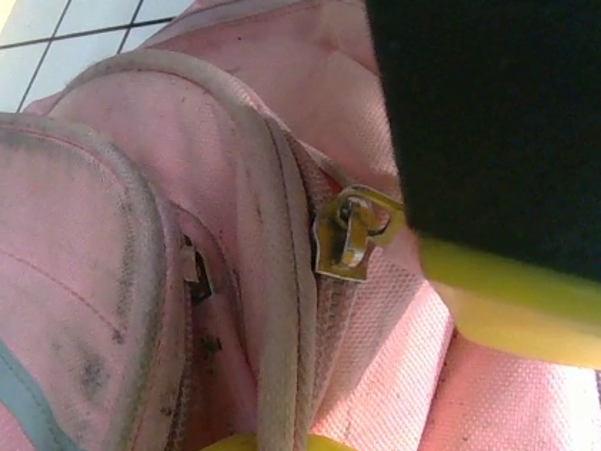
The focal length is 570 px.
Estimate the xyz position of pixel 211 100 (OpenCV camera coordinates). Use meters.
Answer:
(-0.018, -0.025, 0.116)

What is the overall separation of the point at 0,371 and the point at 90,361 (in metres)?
0.035

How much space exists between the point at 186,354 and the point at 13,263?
6.0cm

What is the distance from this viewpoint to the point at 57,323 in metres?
0.109

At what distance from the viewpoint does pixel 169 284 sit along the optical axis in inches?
3.73

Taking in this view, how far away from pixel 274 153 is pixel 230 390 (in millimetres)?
41

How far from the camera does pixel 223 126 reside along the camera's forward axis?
4.41 inches

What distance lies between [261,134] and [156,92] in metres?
0.044

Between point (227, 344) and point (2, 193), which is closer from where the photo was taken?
point (227, 344)

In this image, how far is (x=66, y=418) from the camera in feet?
0.327

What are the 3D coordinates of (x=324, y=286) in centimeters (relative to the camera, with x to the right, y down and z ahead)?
(0.4, 1.0, 9.0)

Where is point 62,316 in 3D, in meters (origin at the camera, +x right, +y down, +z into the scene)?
(-0.048, 0.018, 0.109)

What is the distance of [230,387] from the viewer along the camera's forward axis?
0.094 meters

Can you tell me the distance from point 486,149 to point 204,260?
0.070 m

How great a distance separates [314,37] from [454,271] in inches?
4.00

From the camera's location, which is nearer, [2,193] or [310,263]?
[310,263]

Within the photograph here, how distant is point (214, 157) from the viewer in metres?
0.112

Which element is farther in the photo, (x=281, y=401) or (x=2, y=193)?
(x=2, y=193)

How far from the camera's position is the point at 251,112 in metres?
0.104

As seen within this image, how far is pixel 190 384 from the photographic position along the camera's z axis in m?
0.092

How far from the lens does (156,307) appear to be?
0.303 feet

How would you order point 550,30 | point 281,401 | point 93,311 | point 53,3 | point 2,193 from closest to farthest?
1. point 550,30
2. point 281,401
3. point 93,311
4. point 2,193
5. point 53,3

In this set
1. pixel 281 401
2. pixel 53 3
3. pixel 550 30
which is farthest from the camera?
pixel 53 3
